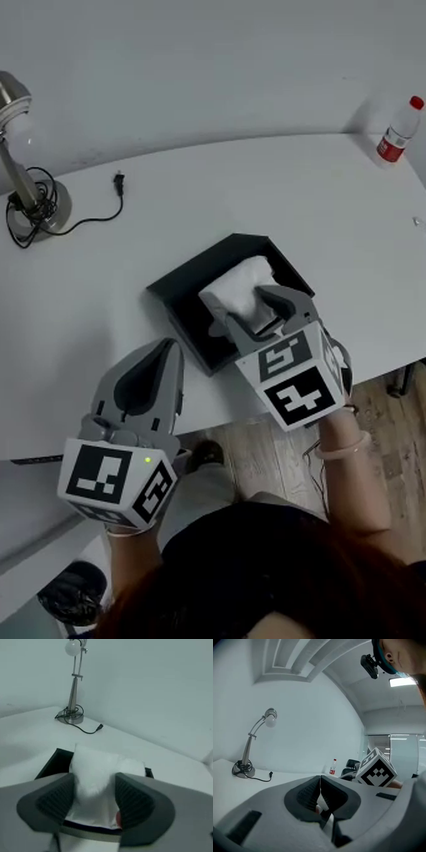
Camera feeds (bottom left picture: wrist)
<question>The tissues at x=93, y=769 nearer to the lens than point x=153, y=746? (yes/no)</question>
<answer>yes</answer>
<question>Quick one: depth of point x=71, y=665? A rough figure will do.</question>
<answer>approx. 51cm</answer>
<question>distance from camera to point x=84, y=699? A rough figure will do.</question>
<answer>approx. 59cm</answer>
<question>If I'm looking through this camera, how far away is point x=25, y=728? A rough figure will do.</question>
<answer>approx. 35cm</answer>
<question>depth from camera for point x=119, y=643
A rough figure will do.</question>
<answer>approx. 35cm</answer>
